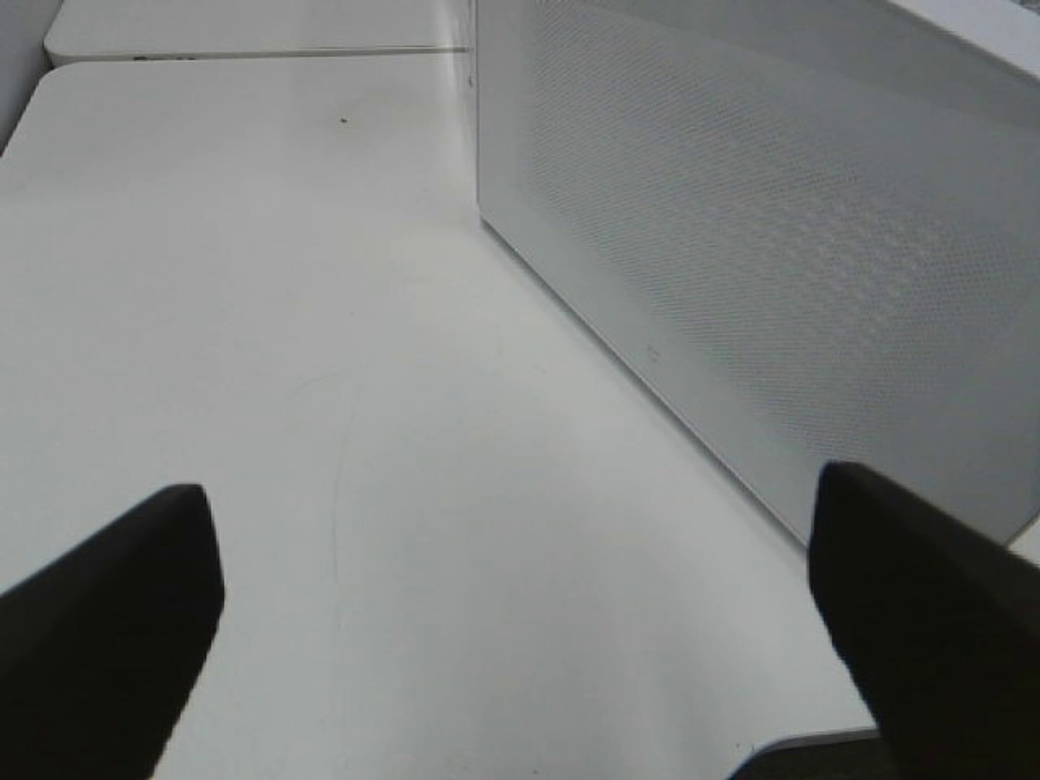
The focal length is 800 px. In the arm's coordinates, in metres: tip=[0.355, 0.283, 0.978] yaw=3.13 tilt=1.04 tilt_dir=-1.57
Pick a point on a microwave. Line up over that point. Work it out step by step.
Microwave: at (780, 262)
Spot straight below the gripper: below the image
Gap right in the image ≈ 0.109 m
Gap up in the image ≈ 0.186 m
Image right, in the arm's axes = (cos(yaw), sin(yaw)) = (cos(3.13), sin(3.13)) = (-1.000, 0.012)
Image up, in the arm's axes = (-sin(yaw), cos(yaw)) = (-0.012, -1.000)
Move = gap right × image right + gap up × image up = 0.109 × (-1.000, 0.012) + 0.186 × (-0.012, -1.000) = (-0.111, -0.185) m
Goal = tip + move = (0.355, 0.283) + (-0.111, -0.185) = (0.244, 0.098) m
Distance to move = √((-0.111)² + (-0.185)²) = 0.216 m
Lined up before the move (within 0.02 m)? 0.216 ≥ 0.02, so no
